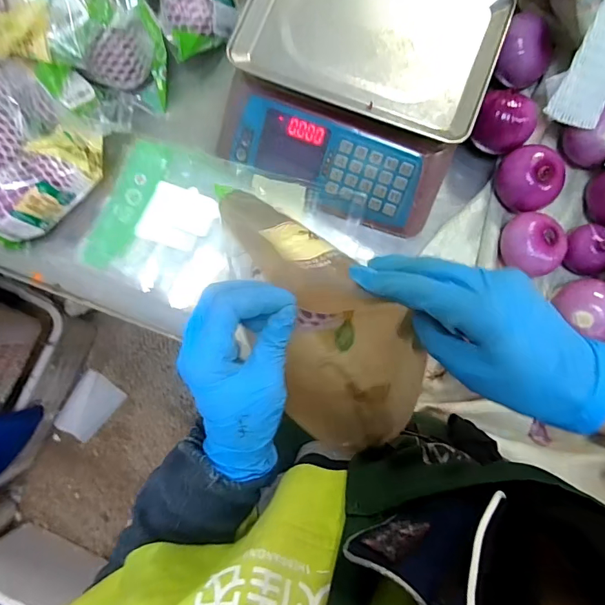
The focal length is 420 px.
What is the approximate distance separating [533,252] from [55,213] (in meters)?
0.669

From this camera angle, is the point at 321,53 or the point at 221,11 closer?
the point at 321,53

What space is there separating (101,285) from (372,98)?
46.6cm

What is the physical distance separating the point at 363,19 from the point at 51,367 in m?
1.306

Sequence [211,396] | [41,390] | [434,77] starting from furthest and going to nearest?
[41,390] > [434,77] > [211,396]

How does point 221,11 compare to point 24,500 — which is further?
point 24,500

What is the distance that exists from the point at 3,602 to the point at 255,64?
4.875 feet

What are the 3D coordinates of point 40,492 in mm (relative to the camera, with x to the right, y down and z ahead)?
(-914, 662, 1487)

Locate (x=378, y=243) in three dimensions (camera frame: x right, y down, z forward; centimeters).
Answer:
(11.4, -9.0, 62.1)

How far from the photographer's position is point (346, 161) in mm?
579

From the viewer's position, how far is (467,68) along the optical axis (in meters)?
0.538

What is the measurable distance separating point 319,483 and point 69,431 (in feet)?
4.870

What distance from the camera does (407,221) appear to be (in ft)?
1.961

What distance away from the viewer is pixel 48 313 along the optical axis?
1.200 m

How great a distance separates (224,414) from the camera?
279mm

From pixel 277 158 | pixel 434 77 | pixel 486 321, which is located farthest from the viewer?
pixel 277 158

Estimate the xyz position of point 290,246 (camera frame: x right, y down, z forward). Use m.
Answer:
(-0.010, -0.048, 0.358)

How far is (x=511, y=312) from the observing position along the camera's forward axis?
0.744ft

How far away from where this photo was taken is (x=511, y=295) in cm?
23.1

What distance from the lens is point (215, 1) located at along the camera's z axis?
1.985 feet

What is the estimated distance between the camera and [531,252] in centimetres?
55.8

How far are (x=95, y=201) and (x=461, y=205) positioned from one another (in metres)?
0.566

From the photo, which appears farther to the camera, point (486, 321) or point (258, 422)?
point (258, 422)
